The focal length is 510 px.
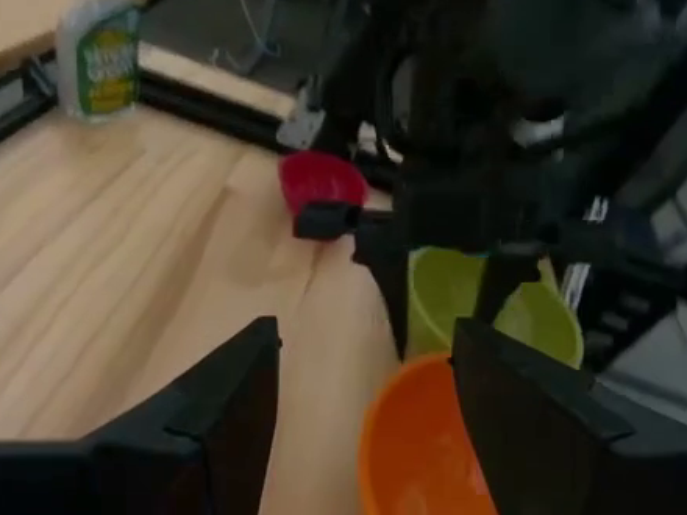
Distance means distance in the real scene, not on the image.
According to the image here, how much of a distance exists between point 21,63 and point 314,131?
404mm

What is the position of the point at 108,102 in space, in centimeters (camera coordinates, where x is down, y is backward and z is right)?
(-20.5, -65.4, -31.0)

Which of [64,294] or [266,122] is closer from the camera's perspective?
[64,294]

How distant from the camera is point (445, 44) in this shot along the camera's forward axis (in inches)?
9.53

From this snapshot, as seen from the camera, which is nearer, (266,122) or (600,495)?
(600,495)

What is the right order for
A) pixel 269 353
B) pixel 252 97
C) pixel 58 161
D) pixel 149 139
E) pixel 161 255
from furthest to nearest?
pixel 252 97 → pixel 149 139 → pixel 58 161 → pixel 161 255 → pixel 269 353

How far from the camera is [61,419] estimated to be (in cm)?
37.6

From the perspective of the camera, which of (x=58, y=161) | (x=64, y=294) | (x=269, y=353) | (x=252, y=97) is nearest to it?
(x=269, y=353)

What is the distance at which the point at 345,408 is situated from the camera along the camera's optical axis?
467 millimetres

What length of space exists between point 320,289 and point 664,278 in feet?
1.877

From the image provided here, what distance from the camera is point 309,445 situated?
428 millimetres

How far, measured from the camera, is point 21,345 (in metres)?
0.406

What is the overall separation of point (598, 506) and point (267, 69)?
3131 mm

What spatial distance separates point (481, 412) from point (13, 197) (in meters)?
0.571

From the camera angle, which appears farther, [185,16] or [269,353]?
[185,16]

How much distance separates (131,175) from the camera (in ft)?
1.978

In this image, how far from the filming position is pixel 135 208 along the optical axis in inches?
22.24

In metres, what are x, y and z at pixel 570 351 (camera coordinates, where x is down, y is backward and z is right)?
(0.095, -0.510, 0.227)

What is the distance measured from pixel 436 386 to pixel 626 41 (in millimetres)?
285

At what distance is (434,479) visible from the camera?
1.423 ft

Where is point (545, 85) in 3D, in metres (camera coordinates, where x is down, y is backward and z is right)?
(-0.074, -0.217, 0.086)

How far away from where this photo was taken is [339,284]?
1.914 ft

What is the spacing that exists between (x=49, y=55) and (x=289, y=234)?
45.5 centimetres
